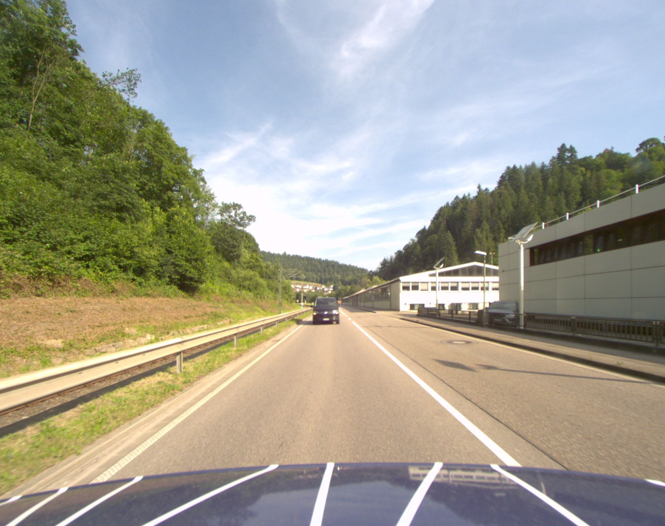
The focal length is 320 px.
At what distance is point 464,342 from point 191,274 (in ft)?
82.7

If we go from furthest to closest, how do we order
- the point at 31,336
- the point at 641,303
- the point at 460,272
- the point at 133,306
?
the point at 460,272
the point at 133,306
the point at 641,303
the point at 31,336

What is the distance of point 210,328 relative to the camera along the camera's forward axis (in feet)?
80.2

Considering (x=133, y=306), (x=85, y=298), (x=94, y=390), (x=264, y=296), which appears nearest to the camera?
(x=94, y=390)

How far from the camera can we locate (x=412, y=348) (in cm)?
1069

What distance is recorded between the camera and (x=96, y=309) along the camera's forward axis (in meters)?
16.4

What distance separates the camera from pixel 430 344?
11.4 m

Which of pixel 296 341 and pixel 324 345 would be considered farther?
pixel 296 341

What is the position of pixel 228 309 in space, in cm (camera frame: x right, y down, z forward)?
(-1215, 548, 3674)

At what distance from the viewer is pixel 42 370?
1013cm

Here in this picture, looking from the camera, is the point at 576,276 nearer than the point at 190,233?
Yes

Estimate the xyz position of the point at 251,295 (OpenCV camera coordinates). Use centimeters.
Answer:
(-1441, 590, 5637)

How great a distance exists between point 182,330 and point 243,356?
13309 millimetres

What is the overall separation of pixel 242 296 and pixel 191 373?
148 ft

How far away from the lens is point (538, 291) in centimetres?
2455

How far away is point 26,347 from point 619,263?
27321 millimetres

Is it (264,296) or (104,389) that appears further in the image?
(264,296)

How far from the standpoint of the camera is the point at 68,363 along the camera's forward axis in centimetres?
1129

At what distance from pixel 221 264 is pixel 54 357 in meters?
64.8

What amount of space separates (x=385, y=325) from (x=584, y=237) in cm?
1357

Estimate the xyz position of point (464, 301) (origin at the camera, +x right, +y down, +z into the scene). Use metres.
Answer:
(17.44, 5.18, 41.76)

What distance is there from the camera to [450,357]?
29.0 ft

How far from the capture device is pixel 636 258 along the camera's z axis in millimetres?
16445
